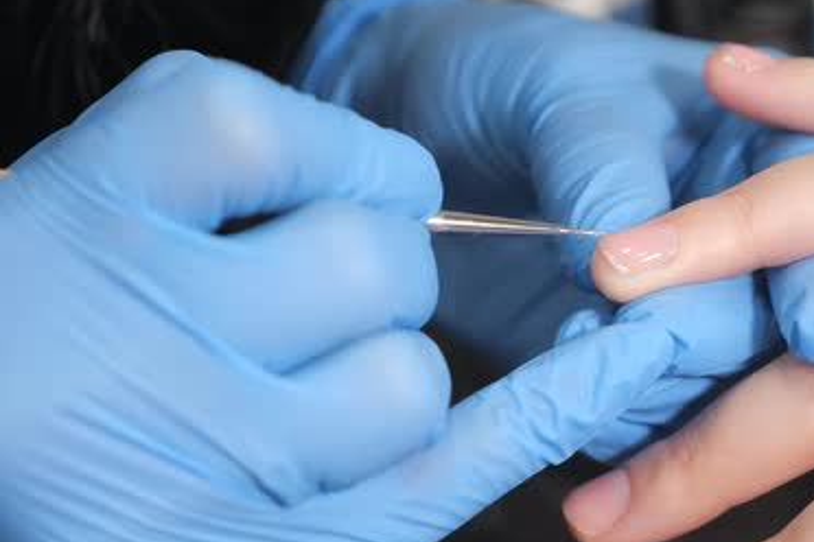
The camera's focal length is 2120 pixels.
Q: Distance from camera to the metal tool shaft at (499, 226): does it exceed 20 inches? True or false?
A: false
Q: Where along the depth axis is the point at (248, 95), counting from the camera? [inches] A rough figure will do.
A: The camera is 12 inches from the point at (248, 95).
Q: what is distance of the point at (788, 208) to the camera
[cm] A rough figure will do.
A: About 33 centimetres from the camera.
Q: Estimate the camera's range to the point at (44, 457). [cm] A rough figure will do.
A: Approximately 28 centimetres.
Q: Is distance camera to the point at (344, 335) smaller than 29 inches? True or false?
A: true
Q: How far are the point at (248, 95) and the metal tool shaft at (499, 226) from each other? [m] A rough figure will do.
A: I'd say 0.05 metres.
